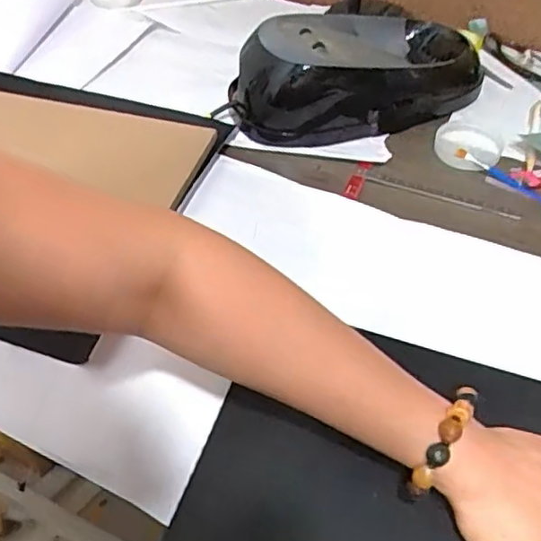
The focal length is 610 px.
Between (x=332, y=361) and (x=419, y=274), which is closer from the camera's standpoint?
(x=332, y=361)

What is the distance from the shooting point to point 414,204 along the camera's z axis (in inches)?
23.84

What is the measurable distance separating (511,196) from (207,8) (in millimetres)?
558

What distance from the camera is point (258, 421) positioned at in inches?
17.74

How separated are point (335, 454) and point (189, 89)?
0.560 metres

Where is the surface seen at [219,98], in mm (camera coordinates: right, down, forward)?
(-67, -227, 798)

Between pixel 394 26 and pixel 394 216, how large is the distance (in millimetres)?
279

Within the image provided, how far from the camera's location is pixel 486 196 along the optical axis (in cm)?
60.7

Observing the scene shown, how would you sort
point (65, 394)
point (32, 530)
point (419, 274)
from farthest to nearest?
point (32, 530) → point (419, 274) → point (65, 394)

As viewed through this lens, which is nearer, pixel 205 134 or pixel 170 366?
pixel 170 366

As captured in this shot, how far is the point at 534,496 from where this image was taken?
0.382 metres

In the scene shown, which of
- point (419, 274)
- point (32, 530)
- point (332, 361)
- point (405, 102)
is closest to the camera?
point (332, 361)

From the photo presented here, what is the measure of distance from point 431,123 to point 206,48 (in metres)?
0.331

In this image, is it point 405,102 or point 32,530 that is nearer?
point 405,102

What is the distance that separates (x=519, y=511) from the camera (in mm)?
375

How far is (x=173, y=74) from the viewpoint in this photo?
83.0cm

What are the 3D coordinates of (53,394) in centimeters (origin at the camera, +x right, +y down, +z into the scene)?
(-16.4, 9.3, 46.2)

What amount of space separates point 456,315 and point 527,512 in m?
0.273

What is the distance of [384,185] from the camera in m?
0.629

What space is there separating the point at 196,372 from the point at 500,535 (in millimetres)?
234

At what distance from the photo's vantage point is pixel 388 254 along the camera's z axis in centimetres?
63.2

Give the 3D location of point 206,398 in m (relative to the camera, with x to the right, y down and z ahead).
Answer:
(-0.048, 0.096, 0.463)

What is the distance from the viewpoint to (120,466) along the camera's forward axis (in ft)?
1.369
